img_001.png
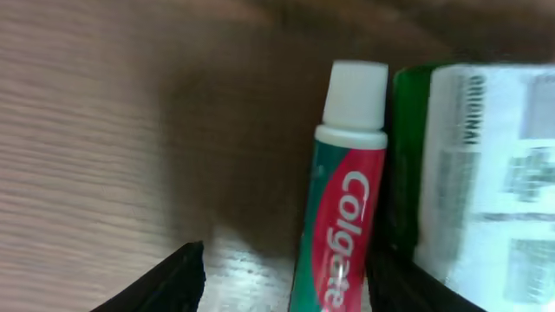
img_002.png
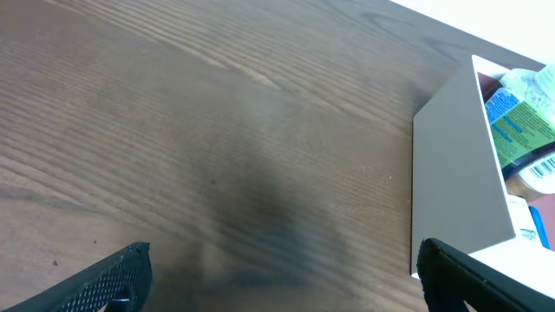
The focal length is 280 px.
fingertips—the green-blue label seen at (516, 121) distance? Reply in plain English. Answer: Distance from the fingertips to the green-blue label seen at (516, 121): 24.9 cm.
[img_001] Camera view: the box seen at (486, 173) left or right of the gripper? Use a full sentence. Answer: In the photo, the box seen at (486, 173) is found to the right of the gripper.
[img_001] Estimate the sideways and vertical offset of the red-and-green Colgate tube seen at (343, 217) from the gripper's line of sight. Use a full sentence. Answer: Pointing the fingers straight at the red-and-green Colgate tube seen at (343, 217) calls for a shift of 2.0 cm right and 2.0 cm up.
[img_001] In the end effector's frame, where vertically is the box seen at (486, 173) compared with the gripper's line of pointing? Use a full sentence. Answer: The gripper's vertical error to the box seen at (486, 173), expressed in its own frame, is 3.5 cm up.
